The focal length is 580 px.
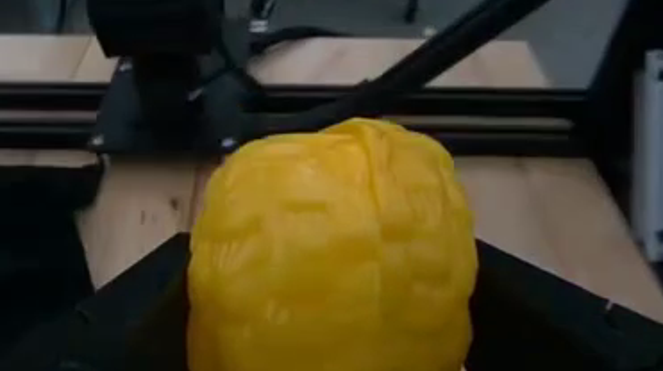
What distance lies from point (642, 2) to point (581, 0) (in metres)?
2.381

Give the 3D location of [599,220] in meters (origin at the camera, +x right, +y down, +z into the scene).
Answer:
(0.203, 0.026, 0.464)

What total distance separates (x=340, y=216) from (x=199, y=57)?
1.367ft

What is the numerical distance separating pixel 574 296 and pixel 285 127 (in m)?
0.413

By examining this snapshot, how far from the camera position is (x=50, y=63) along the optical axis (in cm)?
56.2

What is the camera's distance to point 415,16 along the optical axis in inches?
94.60

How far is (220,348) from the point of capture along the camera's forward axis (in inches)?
3.20

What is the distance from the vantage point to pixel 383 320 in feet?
0.267

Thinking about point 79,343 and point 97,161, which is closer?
point 79,343

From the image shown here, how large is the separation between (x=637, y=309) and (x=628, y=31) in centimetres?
19.9

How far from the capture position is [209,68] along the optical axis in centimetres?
48.0

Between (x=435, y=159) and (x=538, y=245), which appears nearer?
(x=435, y=159)

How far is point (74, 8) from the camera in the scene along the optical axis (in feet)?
7.641

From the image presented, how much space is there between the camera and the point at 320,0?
2.452m

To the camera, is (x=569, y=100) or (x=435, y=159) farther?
(x=569, y=100)

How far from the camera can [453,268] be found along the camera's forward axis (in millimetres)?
88

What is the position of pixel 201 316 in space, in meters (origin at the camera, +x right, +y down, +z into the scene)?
(-0.019, 0.019, 0.085)

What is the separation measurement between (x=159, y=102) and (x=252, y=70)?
145mm

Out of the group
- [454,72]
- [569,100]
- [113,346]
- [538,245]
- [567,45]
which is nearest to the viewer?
[113,346]

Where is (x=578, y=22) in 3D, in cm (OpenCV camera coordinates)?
(98.5, -66.1, 241.1)

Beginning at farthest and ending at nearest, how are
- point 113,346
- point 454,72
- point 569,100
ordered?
point 454,72 > point 569,100 > point 113,346

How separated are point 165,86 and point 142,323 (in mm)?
405

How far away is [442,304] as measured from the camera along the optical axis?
3.39 inches
